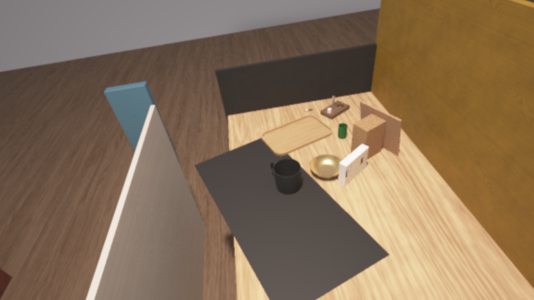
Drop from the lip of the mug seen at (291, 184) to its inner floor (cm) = 8
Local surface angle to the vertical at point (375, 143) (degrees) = 0
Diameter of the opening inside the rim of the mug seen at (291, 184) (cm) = 9
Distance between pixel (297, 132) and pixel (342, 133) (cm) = 19
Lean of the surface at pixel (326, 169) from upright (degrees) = 89
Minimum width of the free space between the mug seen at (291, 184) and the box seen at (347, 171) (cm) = 12
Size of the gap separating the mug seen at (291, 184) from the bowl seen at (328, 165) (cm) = 5
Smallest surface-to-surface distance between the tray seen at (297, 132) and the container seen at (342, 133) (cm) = 3
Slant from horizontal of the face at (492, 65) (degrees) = 90
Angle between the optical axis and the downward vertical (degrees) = 52
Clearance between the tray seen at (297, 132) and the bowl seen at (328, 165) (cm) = 11
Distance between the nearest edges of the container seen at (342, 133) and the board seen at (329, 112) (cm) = 11
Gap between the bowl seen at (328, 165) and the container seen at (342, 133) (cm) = 14
